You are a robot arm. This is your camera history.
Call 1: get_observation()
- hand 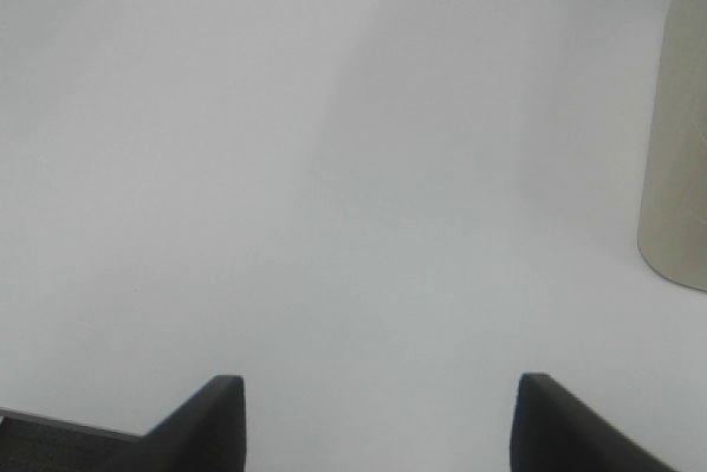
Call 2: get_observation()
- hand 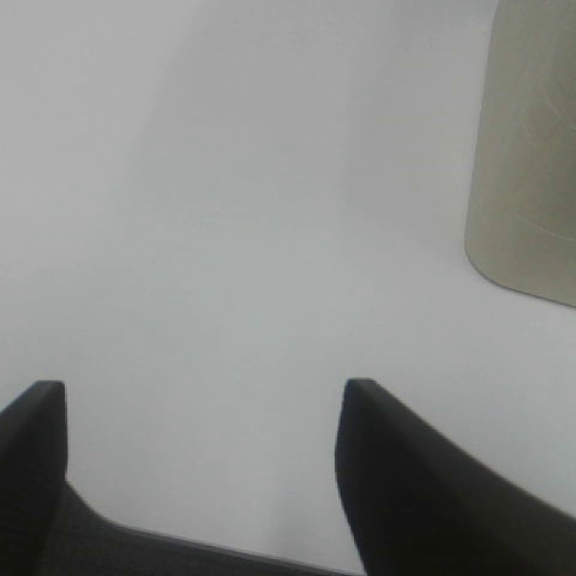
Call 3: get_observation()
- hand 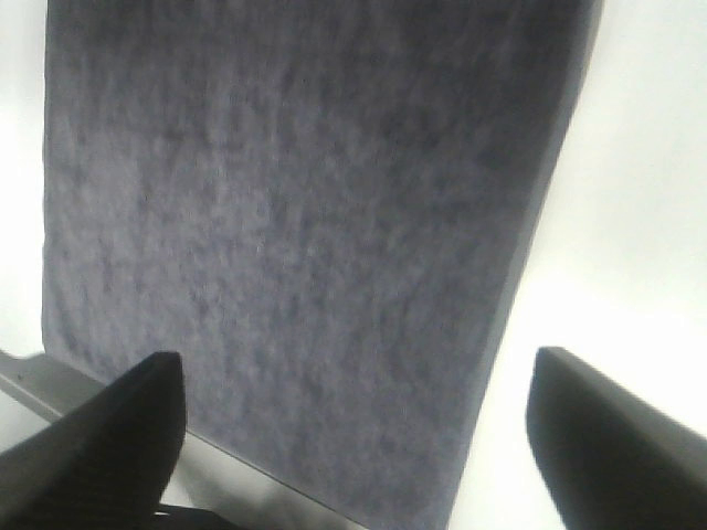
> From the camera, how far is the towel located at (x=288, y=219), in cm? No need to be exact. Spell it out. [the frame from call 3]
twenty-nine centimetres
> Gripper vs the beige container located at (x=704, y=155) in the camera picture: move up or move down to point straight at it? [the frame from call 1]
up
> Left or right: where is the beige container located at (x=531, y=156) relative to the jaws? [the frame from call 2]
right
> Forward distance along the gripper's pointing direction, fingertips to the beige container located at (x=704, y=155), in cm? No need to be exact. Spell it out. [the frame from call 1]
twenty-one centimetres
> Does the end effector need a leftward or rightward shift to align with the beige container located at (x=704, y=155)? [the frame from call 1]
right
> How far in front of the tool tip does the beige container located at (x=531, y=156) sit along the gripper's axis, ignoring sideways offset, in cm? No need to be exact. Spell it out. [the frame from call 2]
twenty-one centimetres
